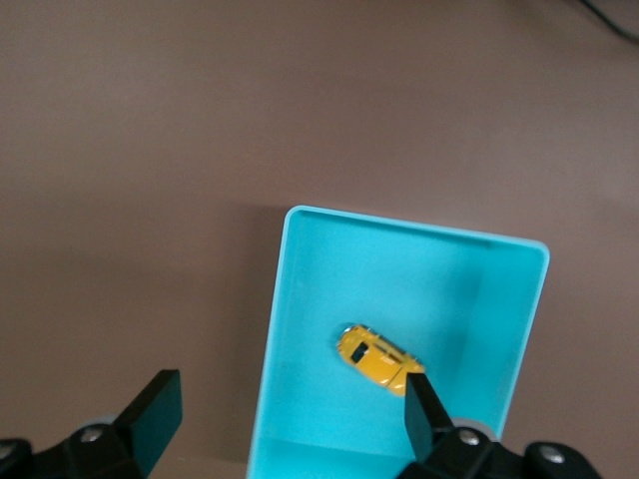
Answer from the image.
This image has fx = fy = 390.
To be in line with the turquoise bin @ x=449, y=293, the fingertips should slide 16.3 cm to the right.
The left/right displacement of the yellow beetle car @ x=384, y=363 relative to the tool tip is 8.3 cm to the right.
The approach-axis offset between the TCP and the turquoise bin @ x=449, y=293 is 28.4 cm.
